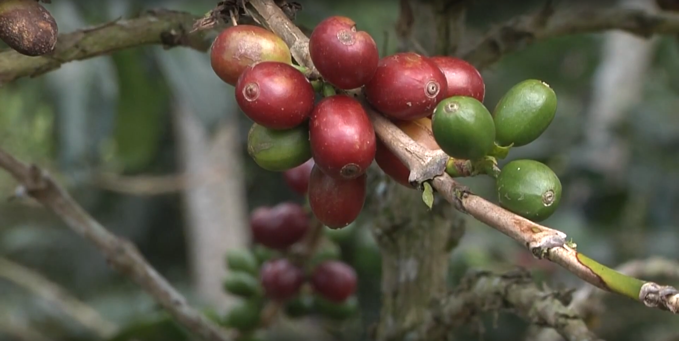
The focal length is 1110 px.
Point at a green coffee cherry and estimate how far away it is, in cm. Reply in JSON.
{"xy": [524, 113], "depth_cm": 21.0}
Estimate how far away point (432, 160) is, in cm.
20.4
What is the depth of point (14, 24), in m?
0.212
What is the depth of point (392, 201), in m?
0.317
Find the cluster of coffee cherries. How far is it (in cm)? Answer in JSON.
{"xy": [390, 94], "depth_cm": 21.3}
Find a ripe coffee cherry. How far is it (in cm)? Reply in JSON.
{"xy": [341, 137], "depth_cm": 20.5}
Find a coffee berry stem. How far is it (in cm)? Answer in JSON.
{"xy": [473, 167], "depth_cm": 20.6}
